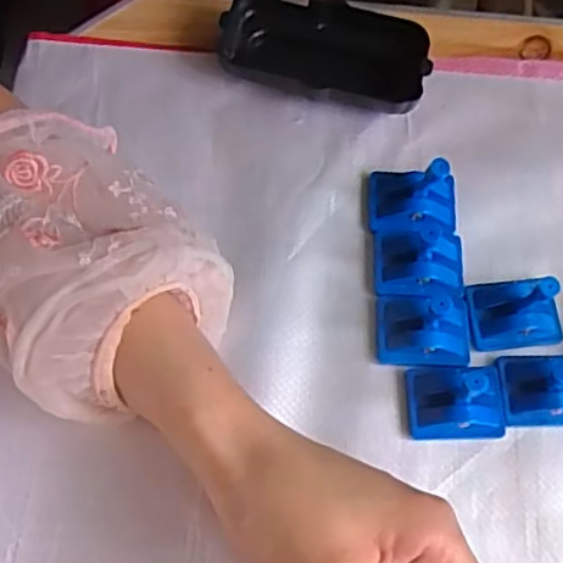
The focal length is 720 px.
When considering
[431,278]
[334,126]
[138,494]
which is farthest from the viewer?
[334,126]

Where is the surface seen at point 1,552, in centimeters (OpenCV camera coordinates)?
(-12.1, 11.7, 31.2)

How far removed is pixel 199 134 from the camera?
0.394 meters

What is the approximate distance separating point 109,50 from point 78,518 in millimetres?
255

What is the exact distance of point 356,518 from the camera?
255 millimetres

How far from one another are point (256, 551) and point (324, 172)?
0.205m

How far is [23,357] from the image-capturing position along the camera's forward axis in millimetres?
281

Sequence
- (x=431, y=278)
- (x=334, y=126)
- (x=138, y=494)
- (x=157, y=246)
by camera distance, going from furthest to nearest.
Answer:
(x=334, y=126) → (x=431, y=278) → (x=138, y=494) → (x=157, y=246)

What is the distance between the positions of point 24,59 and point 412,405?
0.931ft

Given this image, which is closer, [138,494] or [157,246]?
[157,246]

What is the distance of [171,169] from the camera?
0.385m

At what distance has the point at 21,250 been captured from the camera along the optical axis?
0.277 m

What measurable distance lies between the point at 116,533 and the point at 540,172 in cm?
28.1

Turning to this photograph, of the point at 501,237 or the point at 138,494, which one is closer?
the point at 138,494

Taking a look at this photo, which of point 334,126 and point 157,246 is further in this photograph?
point 334,126

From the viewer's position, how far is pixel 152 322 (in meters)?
0.293

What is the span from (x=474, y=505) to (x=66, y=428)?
19.1cm

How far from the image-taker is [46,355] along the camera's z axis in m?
0.280

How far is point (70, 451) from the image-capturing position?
0.327 meters

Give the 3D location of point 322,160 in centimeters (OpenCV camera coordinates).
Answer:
(2.2, -6.5, 38.9)

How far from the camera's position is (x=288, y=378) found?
345mm

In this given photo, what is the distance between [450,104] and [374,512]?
240 millimetres

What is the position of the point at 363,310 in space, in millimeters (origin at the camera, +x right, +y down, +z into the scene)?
(41, 14, 362)
